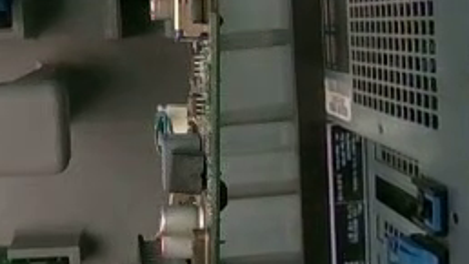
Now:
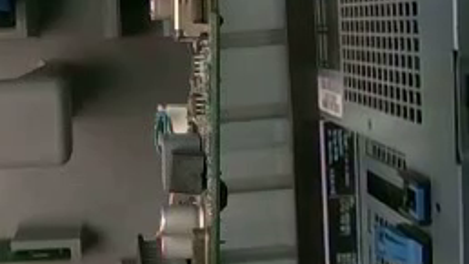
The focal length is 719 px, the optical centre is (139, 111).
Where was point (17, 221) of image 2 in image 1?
[13, 228]
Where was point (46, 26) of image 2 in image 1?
[44, 27]
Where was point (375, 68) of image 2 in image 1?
[386, 70]
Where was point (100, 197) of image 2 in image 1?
[100, 203]
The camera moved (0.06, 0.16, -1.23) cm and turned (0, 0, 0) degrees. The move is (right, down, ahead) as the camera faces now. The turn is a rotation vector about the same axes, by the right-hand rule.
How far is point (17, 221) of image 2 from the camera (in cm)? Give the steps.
Same point in image 1: (13, 228)
Lens distortion: small
With the camera's turn undone = (13, 228) rotated by (0, 0, 0) degrees = (13, 228)
Disparity in y = 228 - 221 = 7 px, too small to triangulate
Depth by eye: about 38.4 cm
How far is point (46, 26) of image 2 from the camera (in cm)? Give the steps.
Same point in image 1: (44, 27)
Lens distortion: small
With the camera's turn undone = (44, 27) rotated by (0, 0, 0) degrees = (44, 27)
Disparity in x = 44 - 46 = -2 px, too small to triangulate
Depth by eye: about 37.2 cm
